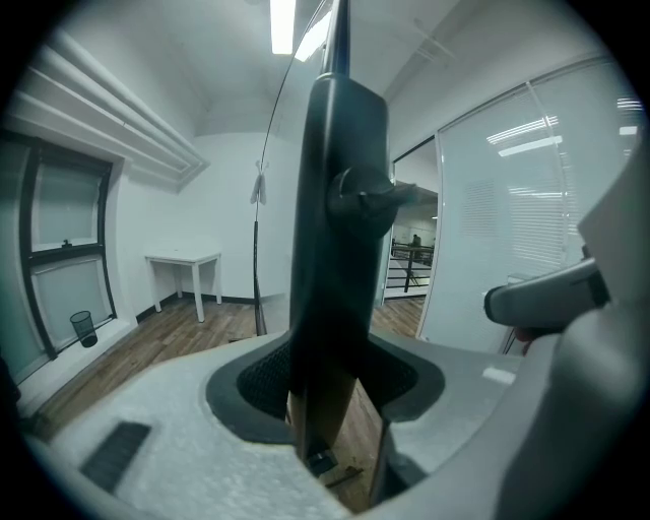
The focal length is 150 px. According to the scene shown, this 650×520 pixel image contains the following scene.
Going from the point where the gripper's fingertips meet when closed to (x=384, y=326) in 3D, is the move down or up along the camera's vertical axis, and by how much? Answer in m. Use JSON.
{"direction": "down", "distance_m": 0.831}

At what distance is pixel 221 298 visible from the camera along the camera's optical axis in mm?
2016

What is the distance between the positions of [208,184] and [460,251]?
316.1 centimetres

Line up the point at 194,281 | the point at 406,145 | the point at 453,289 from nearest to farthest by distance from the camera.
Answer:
the point at 453,289, the point at 194,281, the point at 406,145

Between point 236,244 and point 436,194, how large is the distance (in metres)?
3.717

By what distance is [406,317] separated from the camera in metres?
2.026

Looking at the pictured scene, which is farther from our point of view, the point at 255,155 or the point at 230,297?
the point at 230,297

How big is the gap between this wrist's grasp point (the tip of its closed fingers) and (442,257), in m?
1.688

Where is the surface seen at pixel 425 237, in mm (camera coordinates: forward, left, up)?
(2911, -2105, 443)

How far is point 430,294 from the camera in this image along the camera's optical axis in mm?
1443

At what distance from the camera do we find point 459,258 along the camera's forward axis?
3.785 ft

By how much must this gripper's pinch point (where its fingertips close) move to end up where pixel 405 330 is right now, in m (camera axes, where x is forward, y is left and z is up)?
(1.595, -1.001, -0.870)

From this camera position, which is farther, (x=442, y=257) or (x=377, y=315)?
(x=377, y=315)

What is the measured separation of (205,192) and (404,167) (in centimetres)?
328.2

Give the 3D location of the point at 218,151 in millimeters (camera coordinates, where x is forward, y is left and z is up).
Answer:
(1711, 1578, 1567)

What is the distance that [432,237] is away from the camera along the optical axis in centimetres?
295.5

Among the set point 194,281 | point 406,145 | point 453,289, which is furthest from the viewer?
point 406,145

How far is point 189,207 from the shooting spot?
1757 mm

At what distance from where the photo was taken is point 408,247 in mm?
2731

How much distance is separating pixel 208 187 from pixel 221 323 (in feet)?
6.149

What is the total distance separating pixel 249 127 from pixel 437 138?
8.260 ft

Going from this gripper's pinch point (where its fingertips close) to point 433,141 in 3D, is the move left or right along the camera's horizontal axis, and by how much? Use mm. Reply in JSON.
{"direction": "right", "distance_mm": 1496}

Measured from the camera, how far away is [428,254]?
118.57 inches

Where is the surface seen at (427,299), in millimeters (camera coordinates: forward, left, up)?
(1473, -1108, -453)

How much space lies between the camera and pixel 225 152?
5.694ft

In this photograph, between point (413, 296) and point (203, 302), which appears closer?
point (203, 302)

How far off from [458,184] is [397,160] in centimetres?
131.2
